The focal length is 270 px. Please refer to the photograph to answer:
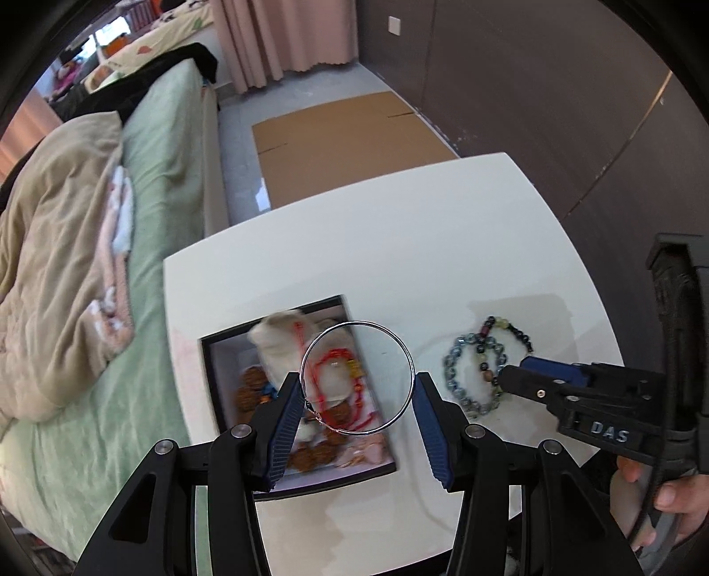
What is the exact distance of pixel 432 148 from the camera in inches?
34.70

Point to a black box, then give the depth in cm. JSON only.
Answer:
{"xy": [208, 350], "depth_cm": 17.2}

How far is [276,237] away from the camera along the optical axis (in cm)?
25.8

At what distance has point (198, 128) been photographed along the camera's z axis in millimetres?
556

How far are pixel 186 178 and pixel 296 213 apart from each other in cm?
36.8

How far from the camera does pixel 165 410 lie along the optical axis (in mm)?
213

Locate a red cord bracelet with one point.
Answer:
(339, 381)

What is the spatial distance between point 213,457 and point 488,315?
233 millimetres

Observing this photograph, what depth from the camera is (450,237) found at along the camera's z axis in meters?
0.252

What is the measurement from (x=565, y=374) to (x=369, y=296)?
17.1 cm

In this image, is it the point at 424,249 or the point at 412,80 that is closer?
the point at 424,249

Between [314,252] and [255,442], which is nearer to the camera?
[255,442]

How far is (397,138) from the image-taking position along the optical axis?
2.967 ft

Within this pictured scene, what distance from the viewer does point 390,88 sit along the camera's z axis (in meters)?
1.037

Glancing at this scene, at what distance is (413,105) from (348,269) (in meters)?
1.157

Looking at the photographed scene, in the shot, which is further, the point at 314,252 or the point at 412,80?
the point at 412,80

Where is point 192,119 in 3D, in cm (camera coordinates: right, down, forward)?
(-44.7, -51.2, 50.5)

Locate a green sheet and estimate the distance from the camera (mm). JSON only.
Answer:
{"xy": [169, 177], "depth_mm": 348}

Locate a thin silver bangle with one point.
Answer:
(401, 350)

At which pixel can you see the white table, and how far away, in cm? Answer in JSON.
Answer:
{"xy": [399, 231], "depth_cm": 25.5}

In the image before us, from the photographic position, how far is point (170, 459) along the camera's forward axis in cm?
5.7

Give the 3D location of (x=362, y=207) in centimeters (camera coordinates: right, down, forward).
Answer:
(0.5, -10.2, 26.5)
